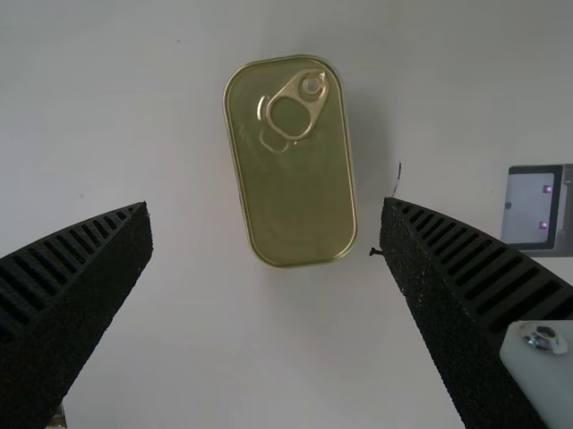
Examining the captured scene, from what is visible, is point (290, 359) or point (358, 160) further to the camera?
point (290, 359)

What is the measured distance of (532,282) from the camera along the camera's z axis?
0.073 meters

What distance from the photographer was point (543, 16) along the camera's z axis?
204 millimetres

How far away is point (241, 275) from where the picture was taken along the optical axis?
240 millimetres

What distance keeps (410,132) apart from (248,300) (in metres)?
0.154

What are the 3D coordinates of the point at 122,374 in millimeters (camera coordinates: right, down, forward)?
(-123, 120, 259)

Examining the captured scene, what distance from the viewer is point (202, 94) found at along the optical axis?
21.6 centimetres

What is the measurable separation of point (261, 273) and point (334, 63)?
0.142 meters

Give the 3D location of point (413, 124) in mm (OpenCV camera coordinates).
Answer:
(78, -56, 218)

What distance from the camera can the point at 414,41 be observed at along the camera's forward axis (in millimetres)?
208

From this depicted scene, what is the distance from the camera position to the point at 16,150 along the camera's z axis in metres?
0.225

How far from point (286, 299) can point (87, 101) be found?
0.182m

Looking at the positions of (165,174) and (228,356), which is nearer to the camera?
(165,174)

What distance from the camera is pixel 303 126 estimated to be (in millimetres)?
173

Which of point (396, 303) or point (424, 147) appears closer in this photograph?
point (424, 147)

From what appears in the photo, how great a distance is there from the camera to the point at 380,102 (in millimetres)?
216

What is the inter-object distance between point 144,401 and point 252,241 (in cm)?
17.3

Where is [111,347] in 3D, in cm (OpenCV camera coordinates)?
(-12.8, 9.7, 25.4)

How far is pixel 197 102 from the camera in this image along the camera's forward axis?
21.7 centimetres

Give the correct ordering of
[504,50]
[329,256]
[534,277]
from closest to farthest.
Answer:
1. [534,277]
2. [329,256]
3. [504,50]

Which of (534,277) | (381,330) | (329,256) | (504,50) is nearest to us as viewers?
(534,277)

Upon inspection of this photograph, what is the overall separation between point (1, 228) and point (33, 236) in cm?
2.2

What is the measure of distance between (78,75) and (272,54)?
12.1cm
